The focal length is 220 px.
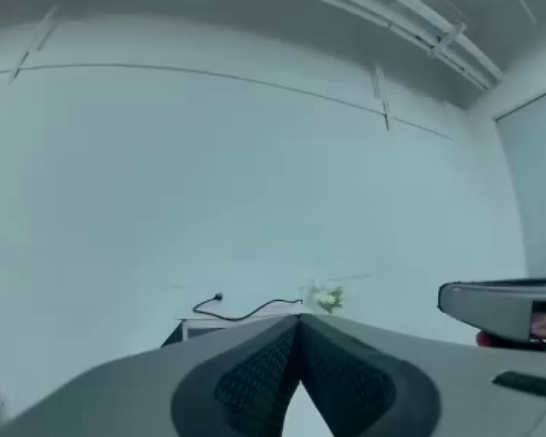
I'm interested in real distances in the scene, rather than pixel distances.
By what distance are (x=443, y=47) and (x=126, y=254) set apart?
2.74 m

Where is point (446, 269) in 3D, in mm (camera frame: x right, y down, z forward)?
(1302, 420, 1389)

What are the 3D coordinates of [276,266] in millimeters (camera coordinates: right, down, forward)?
(16, 242, 1119)

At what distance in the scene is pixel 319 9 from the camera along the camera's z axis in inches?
63.71

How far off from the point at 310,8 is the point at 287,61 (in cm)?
93.4

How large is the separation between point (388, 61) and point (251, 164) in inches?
71.86

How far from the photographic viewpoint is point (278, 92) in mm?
1317

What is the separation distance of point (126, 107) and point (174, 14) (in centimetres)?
92.3

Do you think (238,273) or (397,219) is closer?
(238,273)

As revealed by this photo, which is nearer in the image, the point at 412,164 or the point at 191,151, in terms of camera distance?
the point at 191,151

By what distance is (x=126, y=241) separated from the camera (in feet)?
3.24

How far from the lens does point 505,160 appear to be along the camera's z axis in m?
1.55

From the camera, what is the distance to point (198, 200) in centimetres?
109.5

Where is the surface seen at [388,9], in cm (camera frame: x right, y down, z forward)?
(85.6, -162.6, 115.2)

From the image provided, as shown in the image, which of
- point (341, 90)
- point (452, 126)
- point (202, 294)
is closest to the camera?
point (202, 294)

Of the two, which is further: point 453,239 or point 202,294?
point 453,239

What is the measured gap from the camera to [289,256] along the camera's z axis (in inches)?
45.02

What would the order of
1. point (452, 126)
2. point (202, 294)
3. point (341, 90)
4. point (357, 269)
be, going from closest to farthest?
point (202, 294) < point (357, 269) < point (341, 90) < point (452, 126)

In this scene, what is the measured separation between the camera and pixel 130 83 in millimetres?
1108

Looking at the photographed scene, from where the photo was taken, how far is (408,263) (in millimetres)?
1306

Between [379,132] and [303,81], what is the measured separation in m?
0.68

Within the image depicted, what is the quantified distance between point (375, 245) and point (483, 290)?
1253 millimetres

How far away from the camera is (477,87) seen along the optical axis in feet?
5.60
